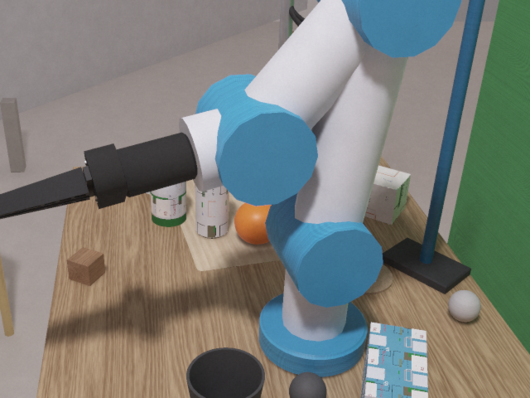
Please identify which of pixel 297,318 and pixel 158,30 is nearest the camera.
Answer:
pixel 297,318
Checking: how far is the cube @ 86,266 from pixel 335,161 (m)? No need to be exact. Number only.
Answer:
0.41
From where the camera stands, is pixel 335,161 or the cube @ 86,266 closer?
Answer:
pixel 335,161
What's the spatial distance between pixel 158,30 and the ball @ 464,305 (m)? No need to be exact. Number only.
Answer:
3.78
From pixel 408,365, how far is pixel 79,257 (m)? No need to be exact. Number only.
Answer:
0.48
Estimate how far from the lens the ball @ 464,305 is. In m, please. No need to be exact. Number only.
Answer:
0.89
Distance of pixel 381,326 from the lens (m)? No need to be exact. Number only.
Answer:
0.77
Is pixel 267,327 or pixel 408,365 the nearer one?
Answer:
pixel 408,365
